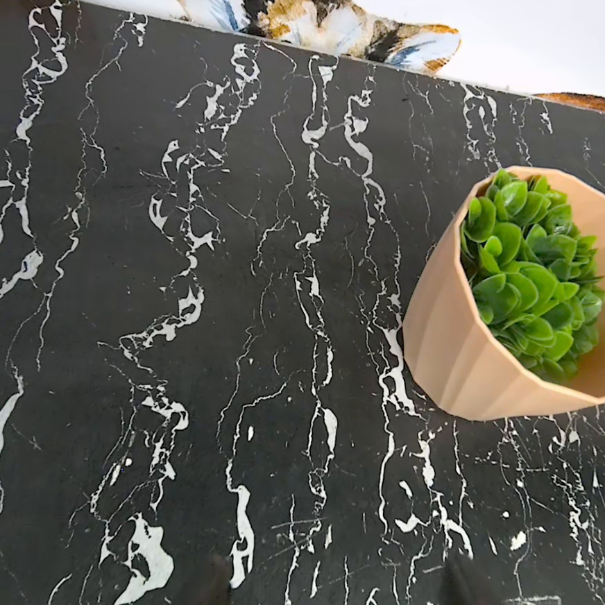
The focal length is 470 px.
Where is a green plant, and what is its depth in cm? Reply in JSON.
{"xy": [528, 259], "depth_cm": 24.2}
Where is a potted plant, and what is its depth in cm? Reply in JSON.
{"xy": [495, 366], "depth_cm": 23.4}
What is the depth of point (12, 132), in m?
0.335
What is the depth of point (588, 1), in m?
0.439
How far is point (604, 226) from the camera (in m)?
0.286
